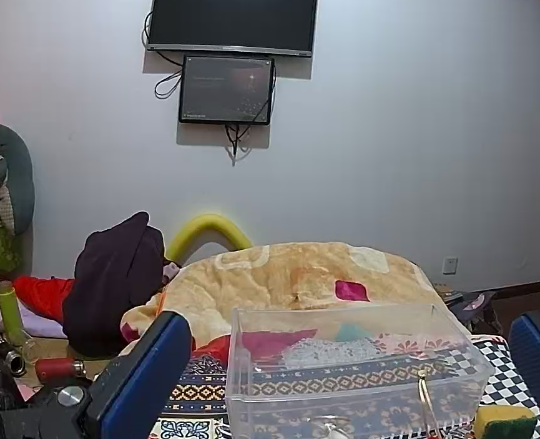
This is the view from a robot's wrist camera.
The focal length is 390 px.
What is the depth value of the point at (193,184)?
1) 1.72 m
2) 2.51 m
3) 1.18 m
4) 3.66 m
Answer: 1
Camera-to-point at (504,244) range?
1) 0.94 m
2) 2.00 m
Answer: 2
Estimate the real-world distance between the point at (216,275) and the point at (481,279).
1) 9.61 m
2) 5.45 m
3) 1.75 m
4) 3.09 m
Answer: 3
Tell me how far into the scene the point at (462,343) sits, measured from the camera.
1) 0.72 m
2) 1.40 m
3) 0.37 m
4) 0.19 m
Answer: 3
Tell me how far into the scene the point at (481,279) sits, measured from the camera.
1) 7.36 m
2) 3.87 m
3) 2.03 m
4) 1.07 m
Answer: 3
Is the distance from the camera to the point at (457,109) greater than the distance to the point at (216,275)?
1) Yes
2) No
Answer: 1
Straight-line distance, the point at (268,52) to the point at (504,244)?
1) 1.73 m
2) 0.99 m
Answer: 1
